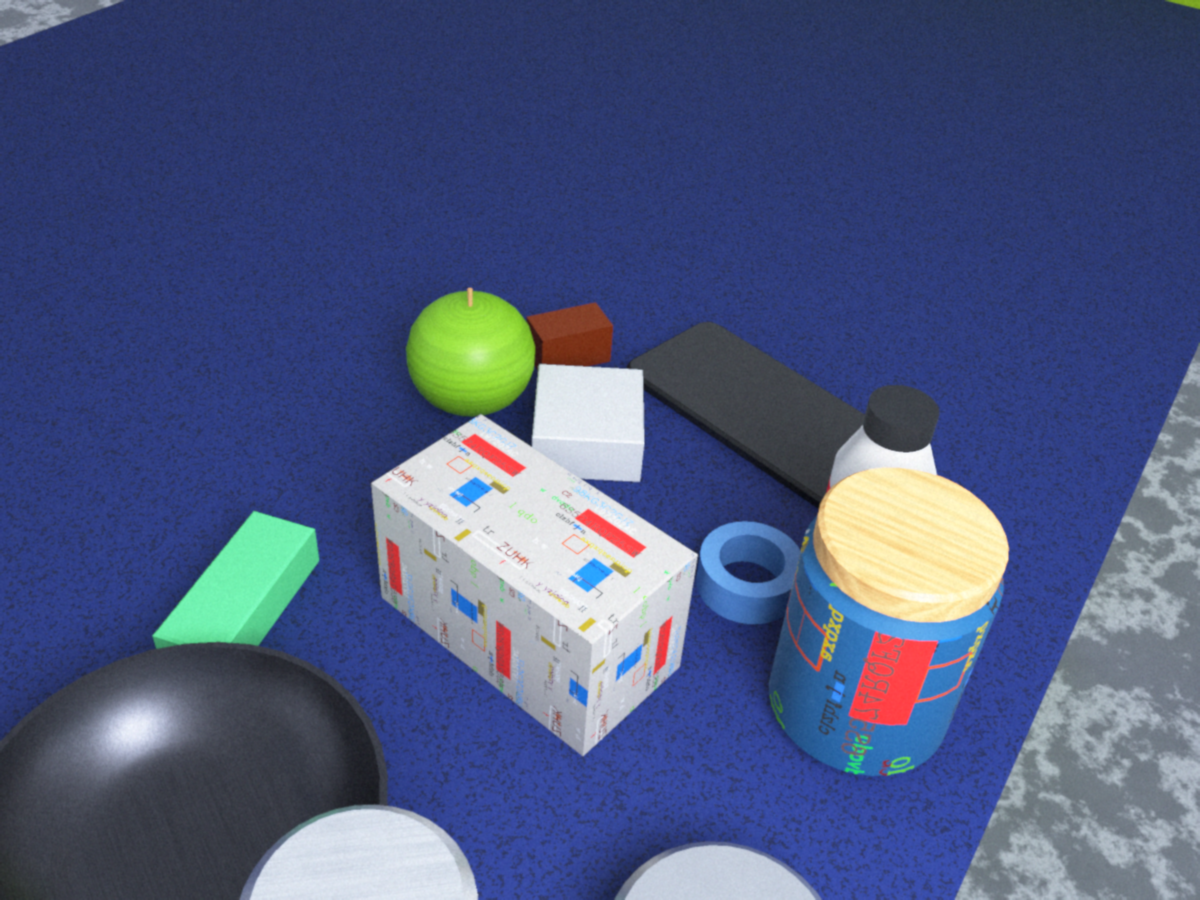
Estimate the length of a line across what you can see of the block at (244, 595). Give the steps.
True span ≈ 3.8 cm
Endpoints: (209, 567), (274, 620)
Span in the image = sqrt((274 - 209)^2 + (620 - 567)^2) = 84 px
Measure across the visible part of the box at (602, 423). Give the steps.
True span ≈ 5.7 cm
Endpoints: (534, 420), (643, 426)
Span in the image = sqrt((643 - 534)^2 + (426 - 420)^2) = 109 px
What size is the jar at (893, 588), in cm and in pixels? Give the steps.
True span ≈ 13.0 cm
Endpoints: (822, 761), (940, 477)
Span in the image = sqrt((940 - 822)^2 + (761 - 477)^2) = 308 px
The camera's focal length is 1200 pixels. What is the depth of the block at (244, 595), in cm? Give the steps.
Depth = focal length * true span / span in the image = 1200 * 3.8 / 84 = 54.3 cm
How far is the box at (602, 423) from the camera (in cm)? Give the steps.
Depth = focal length * true span / span in the image = 1200 * 5.7 / 109 = 62.8 cm
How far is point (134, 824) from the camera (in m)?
0.473
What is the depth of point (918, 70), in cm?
106.6
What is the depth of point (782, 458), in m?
0.652
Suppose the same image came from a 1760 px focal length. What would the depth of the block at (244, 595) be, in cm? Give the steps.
Depth = focal length * true span / span in the image = 1760 * 3.8 / 84 = 79.6 cm
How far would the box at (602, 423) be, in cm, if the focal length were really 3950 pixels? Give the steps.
Depth = focal length * true span / span in the image = 3950 * 5.7 / 109 = 206.6 cm
